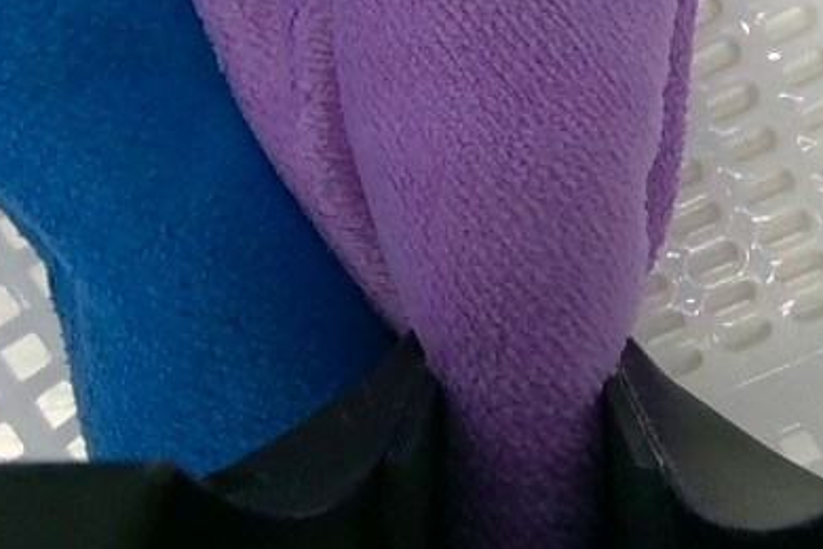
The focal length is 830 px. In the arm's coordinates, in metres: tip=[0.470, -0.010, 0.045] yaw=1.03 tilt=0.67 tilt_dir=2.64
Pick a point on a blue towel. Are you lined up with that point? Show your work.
Blue towel: at (28, 68)
Spot straight below the gripper: (522, 328)
Gap right in the picture ≈ -0.068 m
Gap up in the picture ≈ 0.047 m
Picture right, in the arm's axes = (cos(yaw), sin(yaw)) = (cos(1.03), sin(1.03)) = (0.515, 0.857)
Picture up, in the arm's axes = (-sin(yaw), cos(yaw)) = (-0.857, 0.515)
Move = gap right · picture right + gap up · picture up = -0.068 · (0.515, 0.857) + 0.047 · (-0.857, 0.515) = (-0.075, -0.034) m
Goal = tip + move = (0.470, -0.010) + (-0.075, -0.034) = (0.395, -0.044) m
Distance to move = √((-0.075)² + (-0.034)²) = 0.082 m
Lined up (within 0.02 m)? 0.082 ≥ 0.02, so no
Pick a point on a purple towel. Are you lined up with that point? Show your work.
Purple towel: at (473, 68)
Spot straight below the gripper: (522, 328)
Gap right in the picture ≈ -0.004 m
Gap up in the picture ≈ 0.046 m
Picture right, in the arm's axes = (cos(yaw), sin(yaw)) = (cos(1.03), sin(1.03)) = (0.515, 0.857)
Picture up, in the arm's axes = (-sin(yaw), cos(yaw)) = (-0.857, 0.515)
Move = gap right · picture right + gap up · picture up = -0.004 · (0.515, 0.857) + 0.046 · (-0.857, 0.515) = (-0.041, 0.020) m
Goal = tip + move = (0.470, -0.010) + (-0.041, 0.020) = (0.429, 0.010) m
Distance to move = √((-0.041)² + 0.020²) = 0.046 m
Lined up (within 0.02 m)? 0.046 ≥ 0.02, so no
